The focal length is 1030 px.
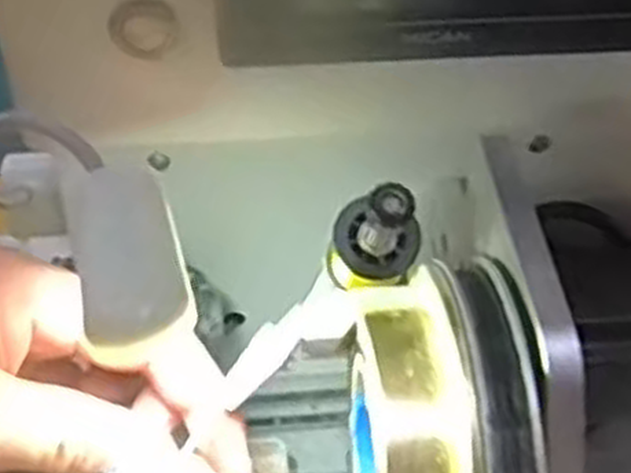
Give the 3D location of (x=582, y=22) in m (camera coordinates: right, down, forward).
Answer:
(0.085, -0.069, 0.327)

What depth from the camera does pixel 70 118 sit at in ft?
1.104

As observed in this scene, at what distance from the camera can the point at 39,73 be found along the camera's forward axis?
32.3cm

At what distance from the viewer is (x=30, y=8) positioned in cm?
30.8

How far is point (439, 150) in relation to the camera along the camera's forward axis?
1.322 ft

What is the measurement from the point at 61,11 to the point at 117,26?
0.018m

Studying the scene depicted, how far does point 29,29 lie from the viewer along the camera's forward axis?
0.313 m

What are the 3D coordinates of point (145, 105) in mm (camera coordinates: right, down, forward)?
(-57, -44, 346)

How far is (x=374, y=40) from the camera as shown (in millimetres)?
321

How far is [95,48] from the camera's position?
324 mm

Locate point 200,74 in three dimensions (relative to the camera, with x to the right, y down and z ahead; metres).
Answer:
(-0.039, -0.054, 0.347)

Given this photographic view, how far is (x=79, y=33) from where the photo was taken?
319mm

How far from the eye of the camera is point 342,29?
1.042ft
